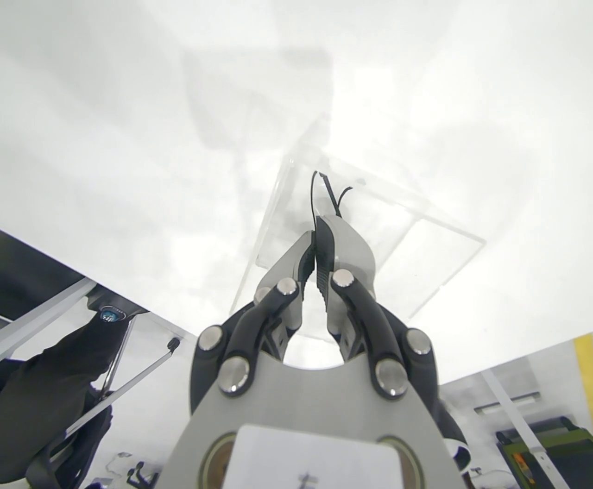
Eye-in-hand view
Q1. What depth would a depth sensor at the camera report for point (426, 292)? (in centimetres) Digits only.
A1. 16.8

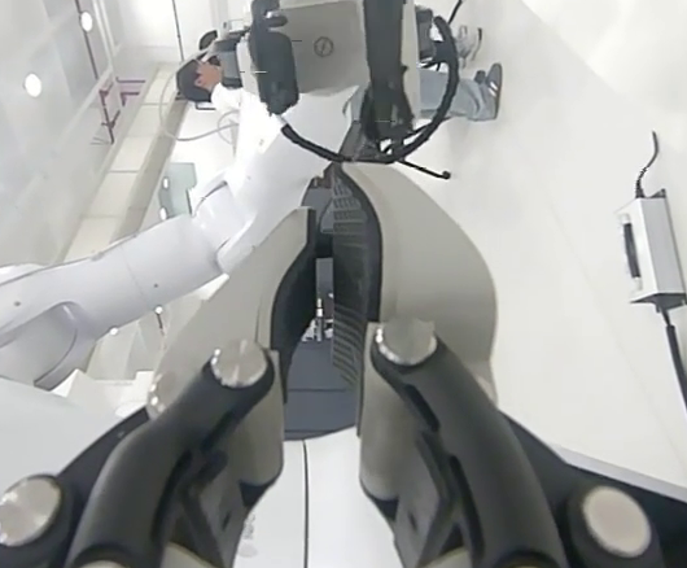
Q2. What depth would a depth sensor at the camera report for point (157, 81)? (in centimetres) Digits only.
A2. 742.2

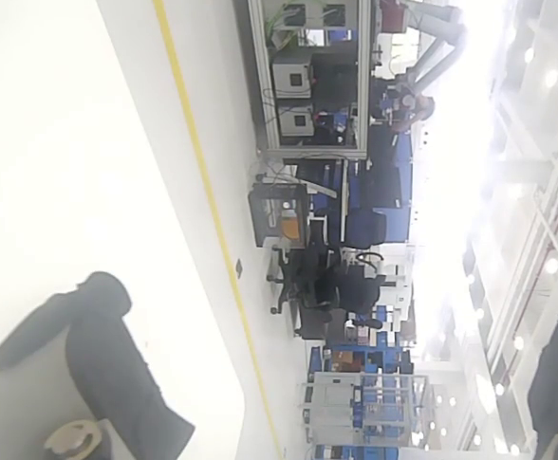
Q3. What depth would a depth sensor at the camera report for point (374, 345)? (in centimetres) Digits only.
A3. 644.7

